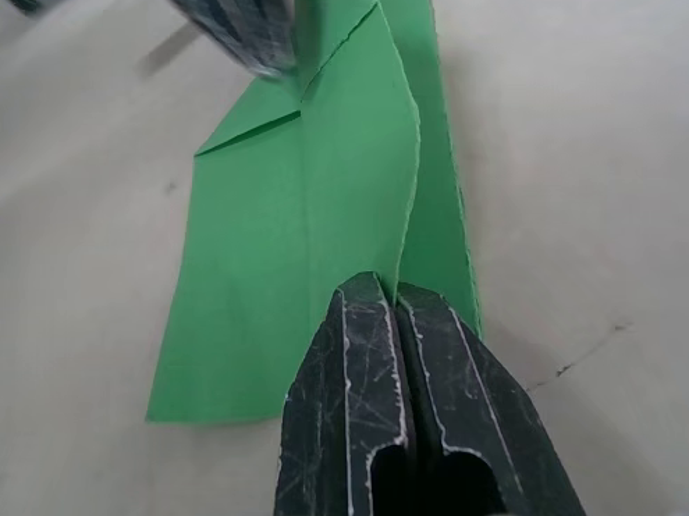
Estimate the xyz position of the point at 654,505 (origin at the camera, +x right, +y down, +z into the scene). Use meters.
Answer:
(0.043, 0.034, 0.077)

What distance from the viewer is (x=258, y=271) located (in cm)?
12.6

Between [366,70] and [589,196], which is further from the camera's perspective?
[366,70]

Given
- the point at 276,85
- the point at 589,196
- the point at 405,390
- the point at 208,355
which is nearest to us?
the point at 405,390

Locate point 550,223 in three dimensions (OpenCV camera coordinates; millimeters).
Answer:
(38, -6, 99)

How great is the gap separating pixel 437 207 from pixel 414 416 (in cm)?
5.4

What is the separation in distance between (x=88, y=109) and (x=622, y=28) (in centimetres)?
17.5

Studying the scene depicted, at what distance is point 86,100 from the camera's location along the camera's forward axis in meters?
0.200

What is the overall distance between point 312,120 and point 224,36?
2.8cm

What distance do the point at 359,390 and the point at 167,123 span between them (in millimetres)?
135

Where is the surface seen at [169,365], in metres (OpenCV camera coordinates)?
(-0.041, 0.025, 0.130)

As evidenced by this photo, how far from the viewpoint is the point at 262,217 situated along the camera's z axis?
5.20 inches

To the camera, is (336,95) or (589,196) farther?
(336,95)

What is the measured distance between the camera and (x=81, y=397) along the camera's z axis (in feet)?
0.459

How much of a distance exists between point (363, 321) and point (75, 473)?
0.312ft

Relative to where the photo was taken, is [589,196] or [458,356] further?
[589,196]

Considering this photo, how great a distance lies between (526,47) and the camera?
116 millimetres

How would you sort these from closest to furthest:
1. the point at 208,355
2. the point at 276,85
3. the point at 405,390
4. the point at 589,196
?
the point at 405,390 < the point at 589,196 < the point at 208,355 < the point at 276,85

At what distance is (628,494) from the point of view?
7.9 cm

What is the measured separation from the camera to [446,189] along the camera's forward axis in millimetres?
110

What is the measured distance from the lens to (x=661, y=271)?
87mm

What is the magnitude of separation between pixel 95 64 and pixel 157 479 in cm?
16.1

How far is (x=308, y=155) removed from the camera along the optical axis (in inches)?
5.17
